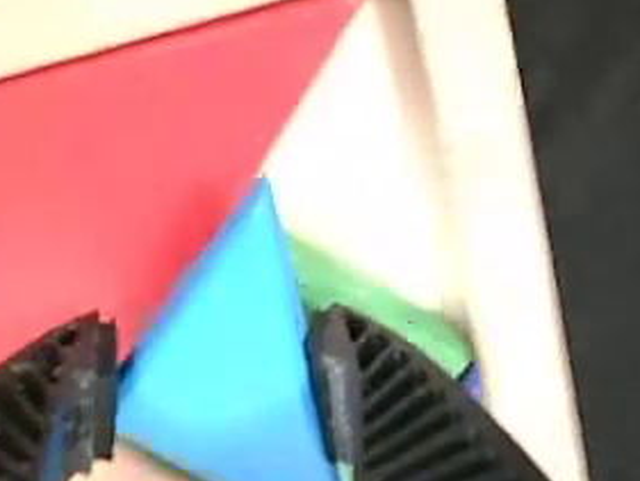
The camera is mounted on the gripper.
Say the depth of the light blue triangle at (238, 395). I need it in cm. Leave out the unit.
12.6
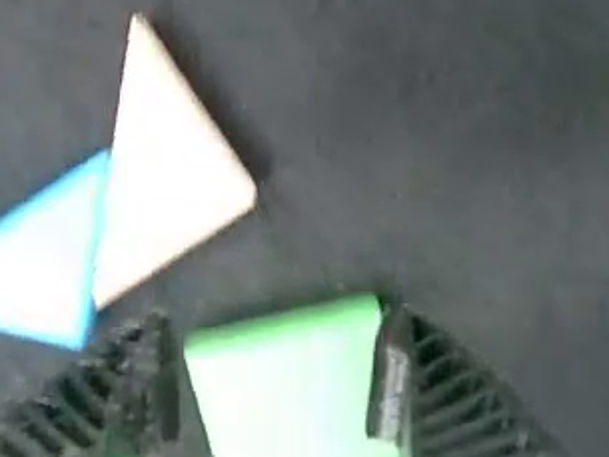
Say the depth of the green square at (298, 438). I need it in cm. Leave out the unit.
16.0
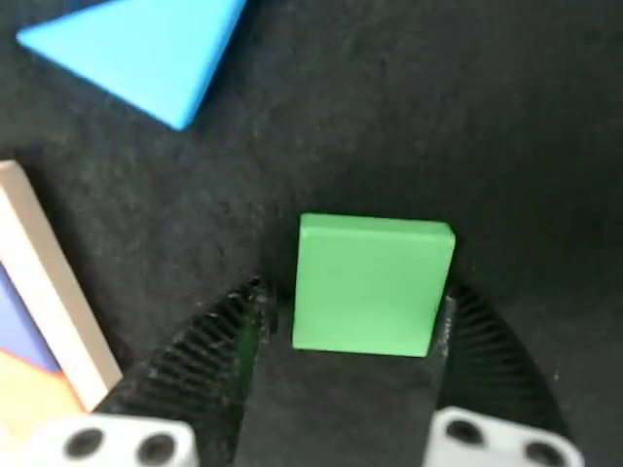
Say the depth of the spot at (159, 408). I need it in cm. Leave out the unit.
8.4
